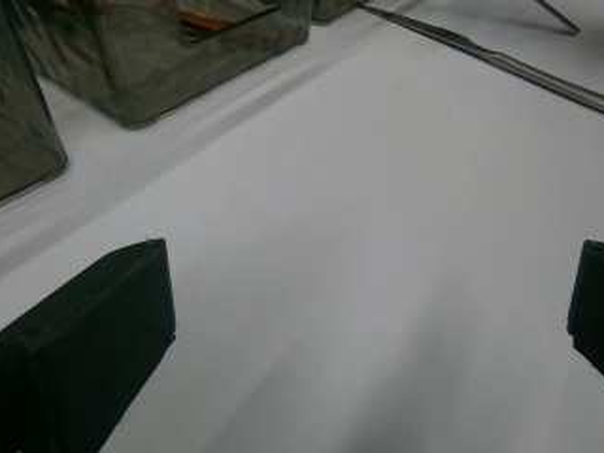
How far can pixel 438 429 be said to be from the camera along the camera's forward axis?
0.412ft

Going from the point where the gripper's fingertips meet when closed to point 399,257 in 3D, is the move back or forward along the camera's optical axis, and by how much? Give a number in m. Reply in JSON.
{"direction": "forward", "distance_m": 0.057}

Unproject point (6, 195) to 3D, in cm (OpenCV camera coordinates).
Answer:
(-11.6, -1.2, 17.0)

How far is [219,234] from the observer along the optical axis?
171mm

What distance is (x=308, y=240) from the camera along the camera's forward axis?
6.76 inches

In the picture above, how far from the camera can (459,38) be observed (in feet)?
1.006

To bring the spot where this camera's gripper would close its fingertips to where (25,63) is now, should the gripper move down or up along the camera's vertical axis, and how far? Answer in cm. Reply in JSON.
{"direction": "up", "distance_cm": 6.5}

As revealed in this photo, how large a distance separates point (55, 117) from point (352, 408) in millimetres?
194

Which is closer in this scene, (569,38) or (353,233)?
(353,233)

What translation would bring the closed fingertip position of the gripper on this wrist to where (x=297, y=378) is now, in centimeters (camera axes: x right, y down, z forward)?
(-2.0, 4.2, 2.2)

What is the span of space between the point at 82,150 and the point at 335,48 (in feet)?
0.581

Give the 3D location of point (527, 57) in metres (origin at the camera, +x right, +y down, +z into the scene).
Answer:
(0.176, -0.132, 0.305)

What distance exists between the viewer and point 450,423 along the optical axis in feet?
0.416

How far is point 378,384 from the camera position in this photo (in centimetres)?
13.4

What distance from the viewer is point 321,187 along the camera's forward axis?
193mm

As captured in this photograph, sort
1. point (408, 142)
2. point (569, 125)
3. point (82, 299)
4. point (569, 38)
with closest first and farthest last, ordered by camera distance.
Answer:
point (82, 299)
point (408, 142)
point (569, 125)
point (569, 38)

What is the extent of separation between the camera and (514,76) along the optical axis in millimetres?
283

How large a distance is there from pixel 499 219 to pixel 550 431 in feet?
0.308

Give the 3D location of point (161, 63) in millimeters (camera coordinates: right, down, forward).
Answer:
(-65, -76, 197)

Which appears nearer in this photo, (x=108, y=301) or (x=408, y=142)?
(x=108, y=301)

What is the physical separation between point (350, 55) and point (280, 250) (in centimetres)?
17.6

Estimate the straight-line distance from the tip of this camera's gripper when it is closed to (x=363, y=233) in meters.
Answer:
0.065

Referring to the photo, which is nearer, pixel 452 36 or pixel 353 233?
pixel 353 233

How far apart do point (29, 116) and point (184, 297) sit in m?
0.091

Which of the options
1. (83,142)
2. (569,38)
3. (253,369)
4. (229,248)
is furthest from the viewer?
(569,38)

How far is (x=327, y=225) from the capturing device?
6.99 inches

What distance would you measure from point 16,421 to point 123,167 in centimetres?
15.0
